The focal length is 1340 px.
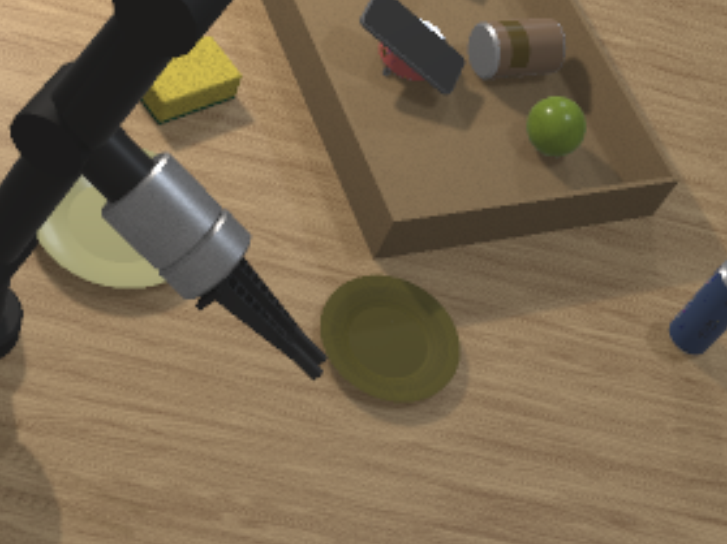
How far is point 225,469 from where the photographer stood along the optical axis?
1317mm

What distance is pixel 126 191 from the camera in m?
1.04

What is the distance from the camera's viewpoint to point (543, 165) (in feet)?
5.50

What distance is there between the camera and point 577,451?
1.45 m

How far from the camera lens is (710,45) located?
6.303ft

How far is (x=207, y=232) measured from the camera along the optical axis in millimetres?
1058

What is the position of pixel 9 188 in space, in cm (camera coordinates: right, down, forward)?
(-29.0, -6.9, 110.0)

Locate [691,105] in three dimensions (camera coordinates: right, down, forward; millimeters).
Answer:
(456, -231, 1833)

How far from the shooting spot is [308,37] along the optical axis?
5.203 ft

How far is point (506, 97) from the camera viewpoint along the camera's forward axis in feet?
5.67
